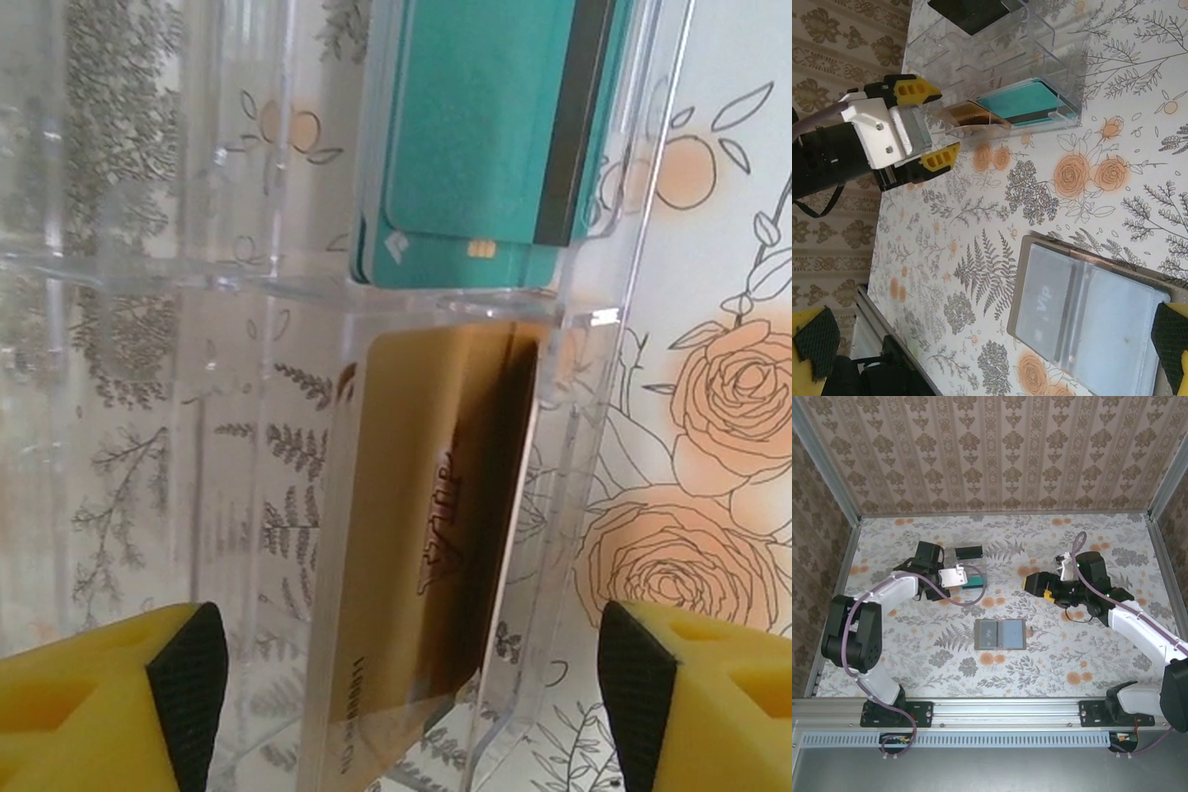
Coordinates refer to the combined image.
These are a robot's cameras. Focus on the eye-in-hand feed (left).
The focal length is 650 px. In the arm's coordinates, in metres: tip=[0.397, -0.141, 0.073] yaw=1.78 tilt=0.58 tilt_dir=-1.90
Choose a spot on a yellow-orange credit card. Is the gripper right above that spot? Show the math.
Yellow-orange credit card: at (426, 528)
Going straight down, the gripper lands at: (533, 516)
Gap right in the image: about -0.008 m
Gap up in the image: about 0.007 m
Image right, in the arm's axes = (cos(yaw), sin(yaw)) = (cos(1.78), sin(1.78)) = (-0.208, 0.978)
Image up, in the arm's axes = (-sin(yaw), cos(yaw)) = (-0.978, -0.208)
Move = gap right * image right + gap up * image up = -0.008 * (-0.208, 0.978) + 0.007 * (-0.978, -0.208) = (-0.005, -0.009) m
Goal = tip + move = (0.397, -0.141) + (-0.005, -0.009) = (0.392, -0.150) m
Length of the move = sqrt((-0.005)^2 + (-0.009)^2) = 0.010 m
Lined up (within 0.02 m)? 0.010 < 0.02, so yes
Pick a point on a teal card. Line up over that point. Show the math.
Teal card: at (484, 134)
Going straight down, the gripper lands at: (533, 516)
Gap right in the image: about 0.005 m (measured in the arm's xy plane; from this camera angle, the point appears left of the landing spot)
Gap up in the image: about 0.072 m
Image right, in the arm's axes = (cos(yaw), sin(yaw)) = (cos(1.78), sin(1.78)) = (-0.208, 0.978)
Image up, in the arm's axes = (-sin(yaw), cos(yaw)) = (-0.978, -0.208)
Move = gap right * image right + gap up * image up = 0.005 * (-0.208, 0.978) + 0.072 * (-0.978, -0.208) = (-0.071, -0.010) m
Goal = tip + move = (0.397, -0.141) + (-0.071, -0.010) = (0.326, -0.151) m
Length of the move = sqrt((-0.071)^2 + (-0.010)^2) = 0.072 m
Lined up already (within 0.02 m)? 0.072 >= 0.02, so no
